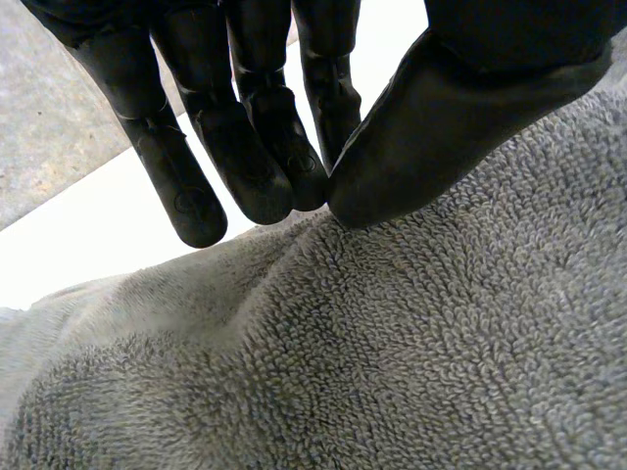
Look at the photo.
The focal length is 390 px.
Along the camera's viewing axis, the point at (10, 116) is 43 cm out.
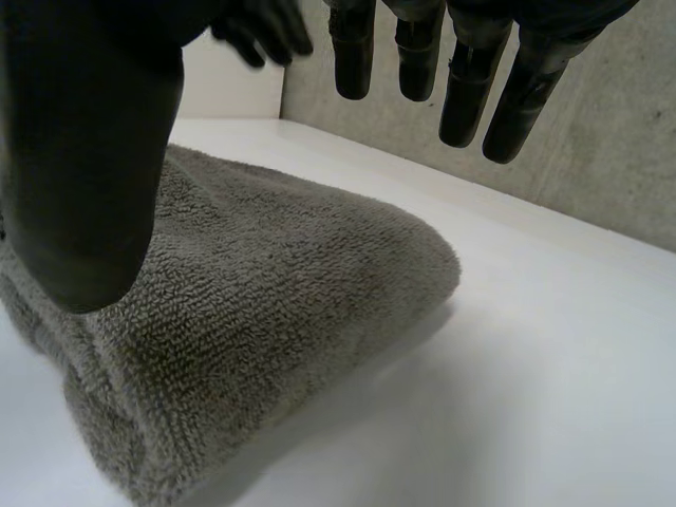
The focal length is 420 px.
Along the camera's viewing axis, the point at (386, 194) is 57 cm out.
